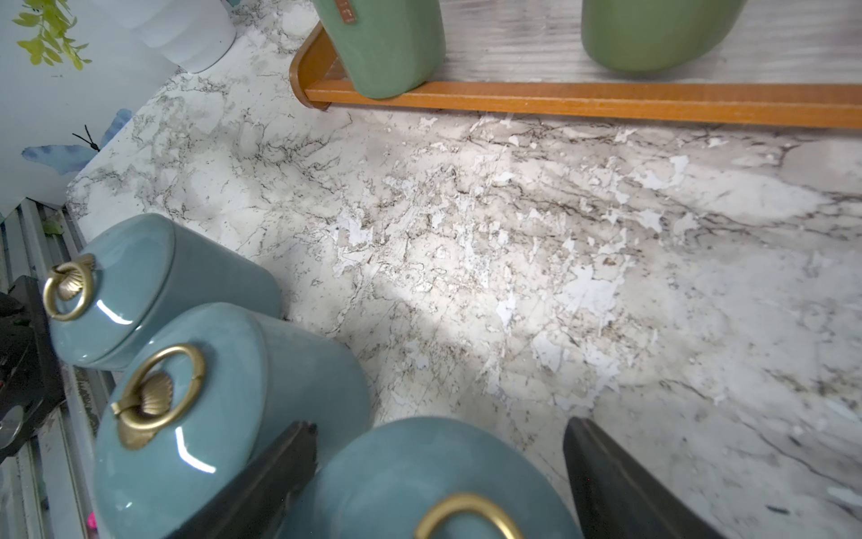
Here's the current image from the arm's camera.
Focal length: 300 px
Prompt: How far must the end effector travel sideways and vertically to aim directly at the sage green canister at column 387, row 38 in centimetres?
Response: left by 3.0 centimeters and up by 12.3 centimeters

Prompt: How far does the hand need to go straight ahead to be even with the sage green canister at column 387, row 38 in centimetres?
Response: approx. 16.2 centimeters

